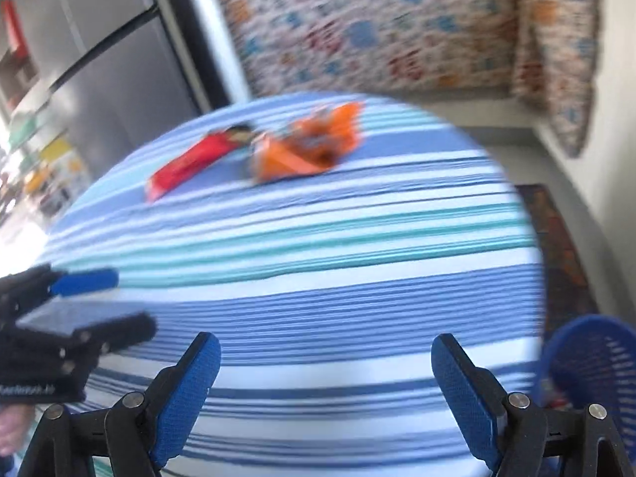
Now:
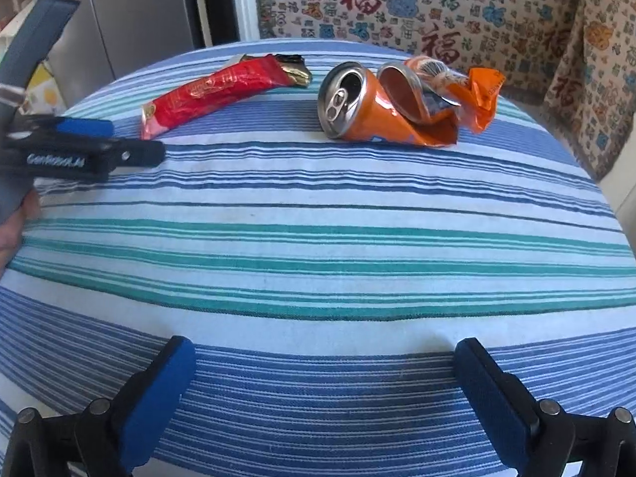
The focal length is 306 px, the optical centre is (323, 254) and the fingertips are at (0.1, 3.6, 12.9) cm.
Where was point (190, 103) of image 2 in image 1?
[176, 173]
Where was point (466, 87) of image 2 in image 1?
[331, 125]
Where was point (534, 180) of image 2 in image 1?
[405, 174]
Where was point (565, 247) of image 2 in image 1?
[429, 216]
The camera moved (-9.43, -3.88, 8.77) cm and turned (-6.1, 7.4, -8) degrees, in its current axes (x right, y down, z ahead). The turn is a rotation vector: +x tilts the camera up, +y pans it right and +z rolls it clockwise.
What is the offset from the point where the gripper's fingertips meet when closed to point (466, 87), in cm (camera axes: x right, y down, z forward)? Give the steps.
Same point in image 1: (331, 125)
Lens distortion: too large to triangulate
Estimated depth ~ 15.5 cm
Right of the camera ~ 8.9 cm
Down from the camera ~ -10.4 cm
From the fingertips = (right, down, depth) - fingertips = (8.9, -10.4, 15.5) - (0.1, 3.6, 12.9) = (8.8, -14.0, 2.6) cm
Between the fingers? no
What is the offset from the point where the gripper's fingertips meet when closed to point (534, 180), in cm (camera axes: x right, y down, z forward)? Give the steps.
Same point in image 1: (405, 174)
Lens distortion: too large to triangulate
Estimated depth ~ 17.0 cm
Right of the camera ~ 14.5 cm
Down from the camera ~ -5.1 cm
From the fingertips = (right, down, depth) - fingertips = (14.5, -5.1, 17.0) - (0.1, 3.6, 12.9) = (14.4, -8.7, 4.1) cm
Between the fingers? no
